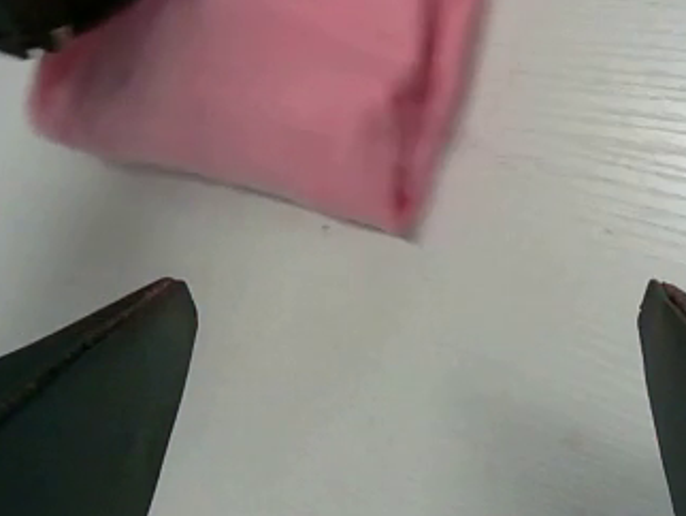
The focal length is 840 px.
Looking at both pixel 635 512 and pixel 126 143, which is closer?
pixel 635 512

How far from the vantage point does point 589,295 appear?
0.262m

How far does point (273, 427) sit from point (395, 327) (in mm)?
70

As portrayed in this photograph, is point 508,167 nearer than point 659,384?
No

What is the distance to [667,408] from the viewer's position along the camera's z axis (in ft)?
0.428

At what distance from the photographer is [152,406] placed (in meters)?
0.137

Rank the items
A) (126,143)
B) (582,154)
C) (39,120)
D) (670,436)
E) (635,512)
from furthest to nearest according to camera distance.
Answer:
(39,120), (126,143), (582,154), (635,512), (670,436)

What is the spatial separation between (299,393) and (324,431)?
19 millimetres

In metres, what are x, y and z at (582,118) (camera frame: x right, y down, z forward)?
(0.080, -0.046, 0.269)

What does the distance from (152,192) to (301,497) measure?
0.160 m

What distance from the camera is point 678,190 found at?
24.7 centimetres

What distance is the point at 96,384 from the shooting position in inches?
4.57

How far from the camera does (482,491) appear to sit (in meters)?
0.281

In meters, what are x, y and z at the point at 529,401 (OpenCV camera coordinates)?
(0.062, 0.047, 0.272)

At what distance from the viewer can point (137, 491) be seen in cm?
13.2

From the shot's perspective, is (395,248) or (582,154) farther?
(395,248)

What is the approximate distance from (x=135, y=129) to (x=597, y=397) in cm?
23.9

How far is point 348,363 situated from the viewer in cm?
32.1

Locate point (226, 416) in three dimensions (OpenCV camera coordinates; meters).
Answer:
(-0.047, 0.065, 0.358)

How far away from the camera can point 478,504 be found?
11.08 inches

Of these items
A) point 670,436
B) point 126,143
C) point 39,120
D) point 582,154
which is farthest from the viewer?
point 39,120

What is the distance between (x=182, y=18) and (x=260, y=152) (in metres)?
0.080

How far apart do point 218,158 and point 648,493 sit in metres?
0.213
